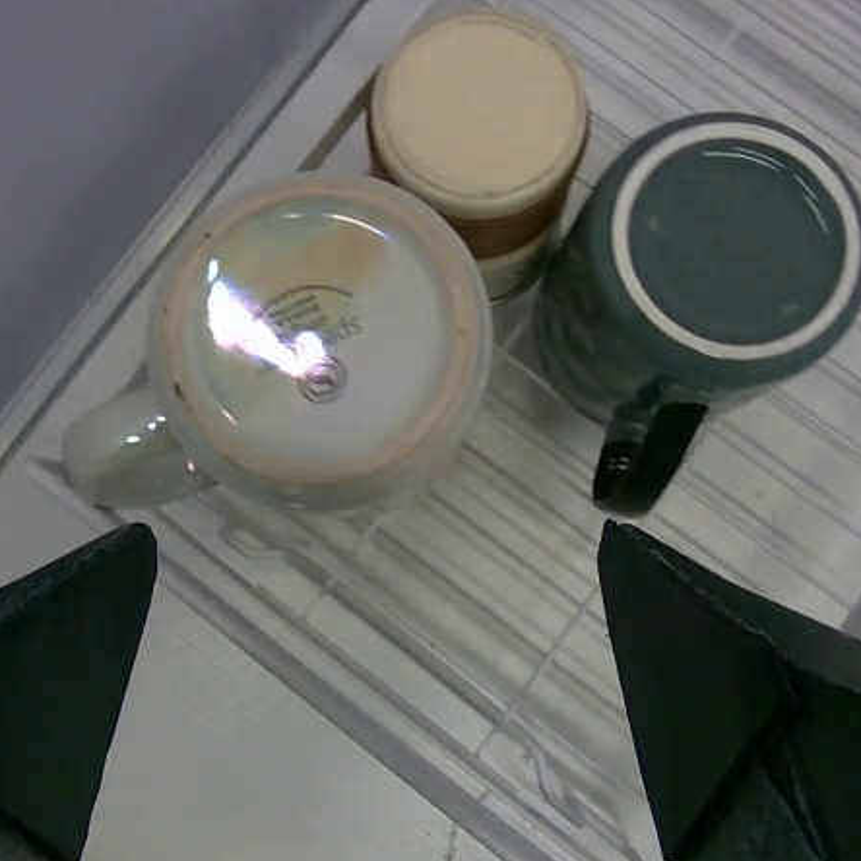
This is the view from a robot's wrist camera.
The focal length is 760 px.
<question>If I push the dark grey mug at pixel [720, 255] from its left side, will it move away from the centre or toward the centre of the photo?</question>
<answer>away from the centre</answer>
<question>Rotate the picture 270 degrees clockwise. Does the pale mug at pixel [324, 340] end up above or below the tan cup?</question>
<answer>below</answer>
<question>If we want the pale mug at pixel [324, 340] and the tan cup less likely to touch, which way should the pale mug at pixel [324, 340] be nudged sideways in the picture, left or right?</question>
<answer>left</answer>
